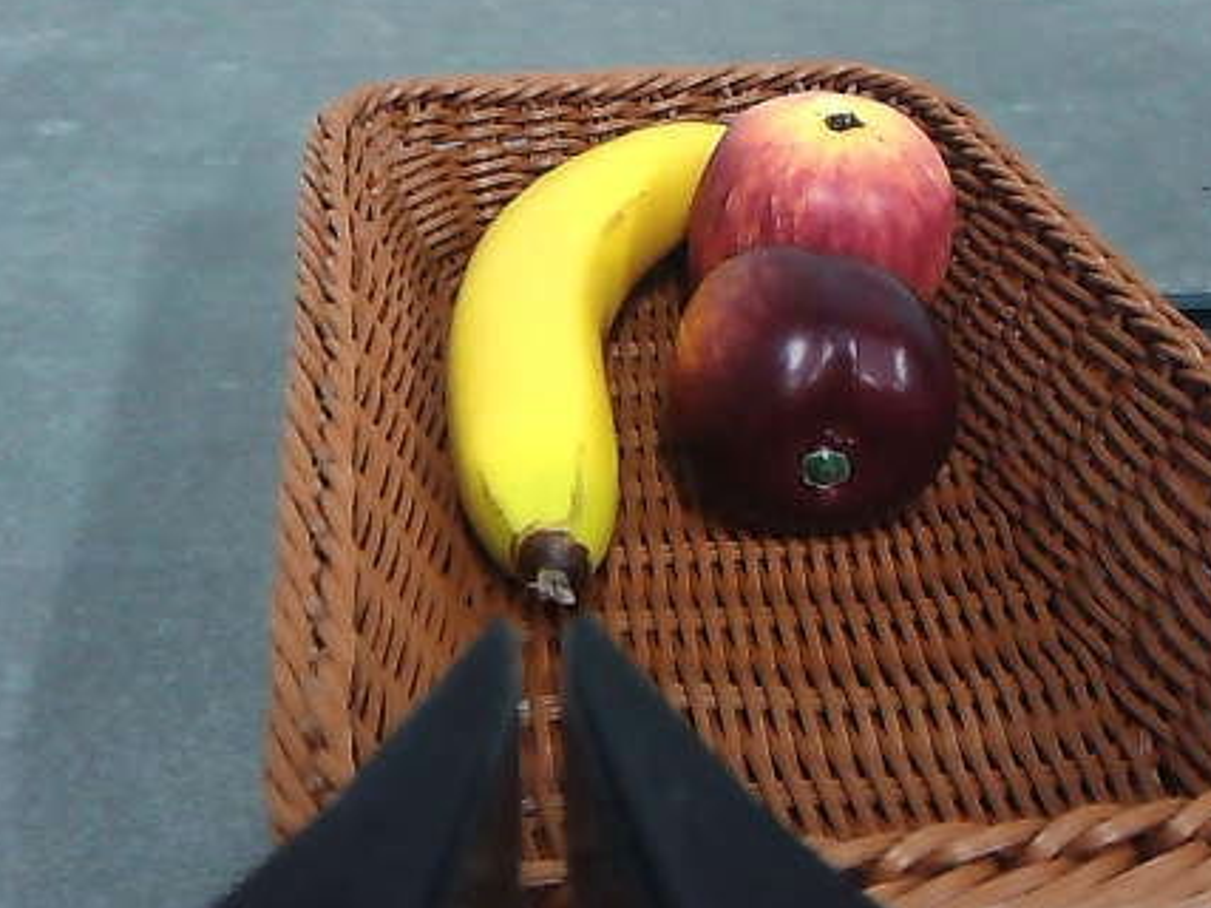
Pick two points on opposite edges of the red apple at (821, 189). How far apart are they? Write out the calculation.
Real span ≈ 6.3 cm
Edges: (704, 181), (953, 199)
Apparent span = √((953 - 704)² + (199 - 181)²) = 250 px
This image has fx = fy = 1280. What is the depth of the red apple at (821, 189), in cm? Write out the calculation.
Depth = focal length × real span / apparent span = 1280 × 6.3 / 250 = 32.3 cm
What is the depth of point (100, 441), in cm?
34.2
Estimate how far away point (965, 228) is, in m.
0.36
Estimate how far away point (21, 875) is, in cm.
23.3
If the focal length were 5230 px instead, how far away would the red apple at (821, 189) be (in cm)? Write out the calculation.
Depth = focal length × real span / apparent span = 5230 × 6.3 / 250 = 131.8 cm
